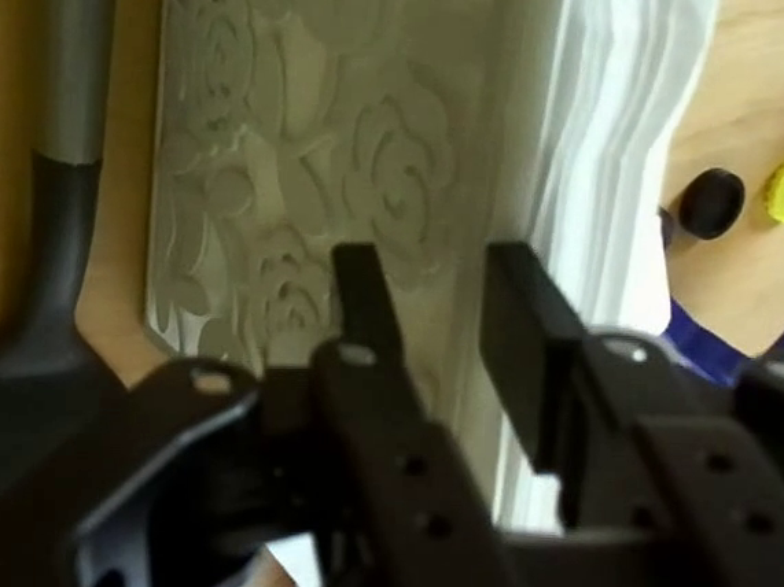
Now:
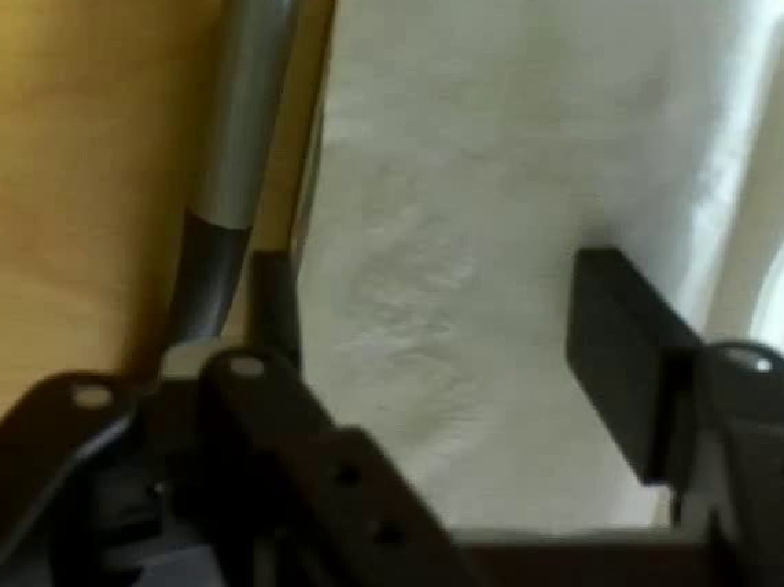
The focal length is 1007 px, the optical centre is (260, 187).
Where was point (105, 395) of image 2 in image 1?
on the gripper
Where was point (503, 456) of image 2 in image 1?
hidden
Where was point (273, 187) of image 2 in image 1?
[128, 119]
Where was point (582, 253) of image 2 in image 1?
moved
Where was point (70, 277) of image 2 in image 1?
out of view
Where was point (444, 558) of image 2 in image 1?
on the gripper
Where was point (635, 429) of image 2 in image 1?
on the gripper
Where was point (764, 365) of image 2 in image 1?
on the gripper
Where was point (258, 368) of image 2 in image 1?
on the gripper
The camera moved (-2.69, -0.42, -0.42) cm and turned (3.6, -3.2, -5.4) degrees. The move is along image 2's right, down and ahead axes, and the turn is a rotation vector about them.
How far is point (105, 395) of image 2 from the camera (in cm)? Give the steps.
Match in image 1: it moves with the camera, so can't triangulate
Depth: about 11.6 cm
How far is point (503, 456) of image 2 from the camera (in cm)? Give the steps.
Match in image 1: hidden, so can't triangulate
Depth: about 18.7 cm
